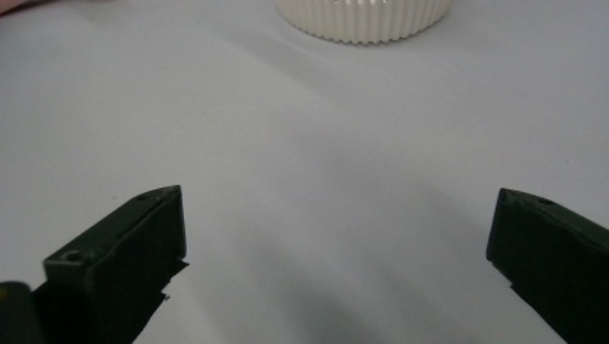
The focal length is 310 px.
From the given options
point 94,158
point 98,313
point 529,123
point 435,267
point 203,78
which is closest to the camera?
point 98,313

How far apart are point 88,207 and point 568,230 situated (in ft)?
0.682

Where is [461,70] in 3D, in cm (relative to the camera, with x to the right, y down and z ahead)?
(9.9, -6.4, 19.6)

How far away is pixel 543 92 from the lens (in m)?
0.177

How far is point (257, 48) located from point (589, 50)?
21.8 cm

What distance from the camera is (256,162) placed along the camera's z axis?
176 mm

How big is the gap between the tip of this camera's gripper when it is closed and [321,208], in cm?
4.3

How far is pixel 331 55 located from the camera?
0.223 metres

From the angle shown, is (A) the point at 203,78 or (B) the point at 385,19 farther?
(A) the point at 203,78

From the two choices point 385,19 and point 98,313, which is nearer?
point 98,313

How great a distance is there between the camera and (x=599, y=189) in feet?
0.459

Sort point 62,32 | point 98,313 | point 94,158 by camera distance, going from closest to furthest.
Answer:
point 98,313
point 94,158
point 62,32

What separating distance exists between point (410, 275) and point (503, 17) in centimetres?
20.5

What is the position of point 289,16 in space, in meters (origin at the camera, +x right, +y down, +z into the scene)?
(-0.011, -0.122, 0.244)

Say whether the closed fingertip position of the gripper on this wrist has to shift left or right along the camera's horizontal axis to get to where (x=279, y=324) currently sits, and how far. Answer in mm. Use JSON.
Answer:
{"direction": "left", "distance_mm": 19}

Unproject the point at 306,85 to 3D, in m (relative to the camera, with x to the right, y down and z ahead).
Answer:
(0.002, -0.058, 0.208)

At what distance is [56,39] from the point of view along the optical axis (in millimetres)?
297

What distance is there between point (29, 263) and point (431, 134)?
0.728 feet

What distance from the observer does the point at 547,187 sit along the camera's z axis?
0.472 ft

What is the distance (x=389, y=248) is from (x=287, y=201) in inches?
2.13

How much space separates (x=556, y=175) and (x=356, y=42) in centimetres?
14.6

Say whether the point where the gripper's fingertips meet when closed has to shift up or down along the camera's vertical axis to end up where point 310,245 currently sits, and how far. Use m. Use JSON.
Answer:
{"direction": "down", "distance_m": 0.028}

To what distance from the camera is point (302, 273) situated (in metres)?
0.137

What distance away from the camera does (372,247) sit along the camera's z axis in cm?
13.9

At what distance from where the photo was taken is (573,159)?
0.494 ft

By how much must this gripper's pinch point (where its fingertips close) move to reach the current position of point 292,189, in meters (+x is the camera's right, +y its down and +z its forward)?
(-0.015, 0.003, 0.050)
